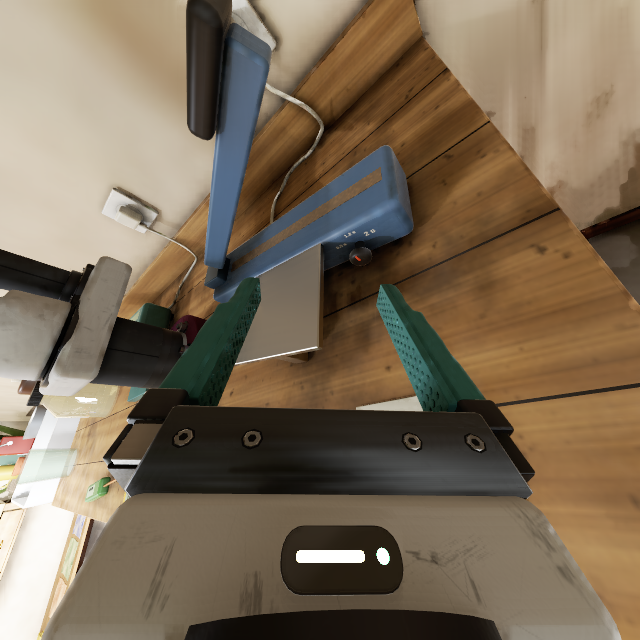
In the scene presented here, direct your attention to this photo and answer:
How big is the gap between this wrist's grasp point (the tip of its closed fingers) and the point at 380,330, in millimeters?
92

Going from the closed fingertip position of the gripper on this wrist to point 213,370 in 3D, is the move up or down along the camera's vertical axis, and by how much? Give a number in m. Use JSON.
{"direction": "down", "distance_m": 0.038}

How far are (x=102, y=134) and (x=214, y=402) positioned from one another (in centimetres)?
58.1

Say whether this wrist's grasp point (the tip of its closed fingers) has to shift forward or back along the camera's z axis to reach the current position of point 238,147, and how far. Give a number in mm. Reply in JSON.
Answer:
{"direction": "forward", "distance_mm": 20}

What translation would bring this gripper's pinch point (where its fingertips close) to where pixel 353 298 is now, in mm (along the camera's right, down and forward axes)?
(37, -4, 98)

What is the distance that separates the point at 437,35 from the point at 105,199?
666mm

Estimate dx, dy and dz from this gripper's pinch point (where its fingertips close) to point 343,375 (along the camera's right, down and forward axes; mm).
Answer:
(24, 75, 76)

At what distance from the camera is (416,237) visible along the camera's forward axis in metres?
0.238

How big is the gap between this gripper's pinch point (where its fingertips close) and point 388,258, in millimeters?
119

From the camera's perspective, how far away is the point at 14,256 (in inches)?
13.07

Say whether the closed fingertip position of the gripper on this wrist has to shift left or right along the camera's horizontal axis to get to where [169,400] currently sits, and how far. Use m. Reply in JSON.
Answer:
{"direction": "left", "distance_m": 0.044}

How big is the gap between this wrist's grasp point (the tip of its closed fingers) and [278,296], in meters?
0.104

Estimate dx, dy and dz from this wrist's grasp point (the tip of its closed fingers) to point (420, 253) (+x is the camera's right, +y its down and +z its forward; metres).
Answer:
(0.095, -0.044, 0.063)

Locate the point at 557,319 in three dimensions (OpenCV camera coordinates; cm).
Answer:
(15.1, 0.0, 15.4)

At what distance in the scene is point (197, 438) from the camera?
0.178 feet

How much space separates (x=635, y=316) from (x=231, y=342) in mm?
216

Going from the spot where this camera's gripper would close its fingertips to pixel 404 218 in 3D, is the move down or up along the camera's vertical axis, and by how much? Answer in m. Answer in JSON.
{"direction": "up", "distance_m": 0.071}

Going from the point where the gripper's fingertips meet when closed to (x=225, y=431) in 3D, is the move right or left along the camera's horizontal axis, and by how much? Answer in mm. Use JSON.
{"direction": "left", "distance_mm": 22}

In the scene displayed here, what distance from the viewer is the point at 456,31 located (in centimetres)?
34.5

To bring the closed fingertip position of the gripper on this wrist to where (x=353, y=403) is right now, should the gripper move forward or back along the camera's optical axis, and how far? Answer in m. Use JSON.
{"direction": "forward", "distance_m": 0.060}
